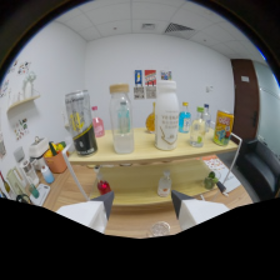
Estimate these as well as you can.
Q: Depth-wise, which is further back, the wooden shelf near x=140, y=154 or the can near x=80, y=122?
A: The wooden shelf
Q: Measure the straight-line distance from the white bottle near x=166, y=115 to the counter near x=69, y=181.
A: 689 mm
Q: will need to grip the white bottle near x=166, y=115, how wide is it
A: 46 mm
Q: Which one is deeper in the image, the counter near x=69, y=181 or the white bottle near x=166, y=115?
A: The counter
